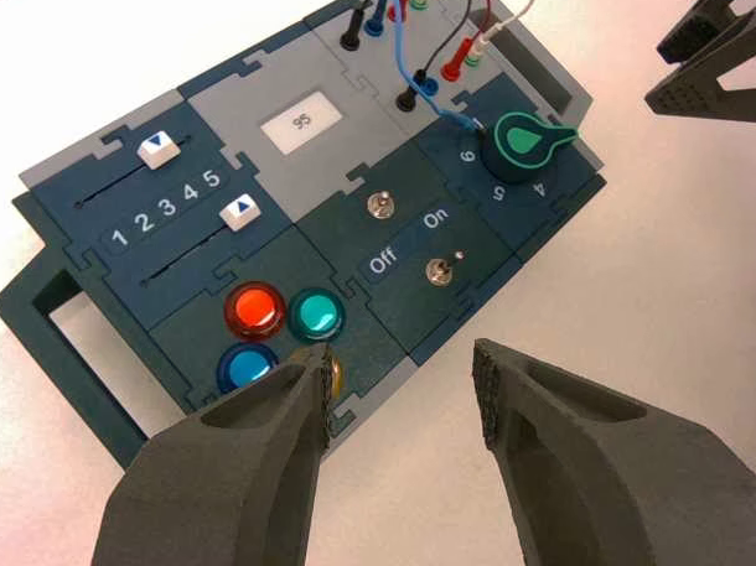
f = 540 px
Give your best guess for how wide one of the coloured buttons is. Reply in plain English. Answer: About 3 centimetres, judging by the image.
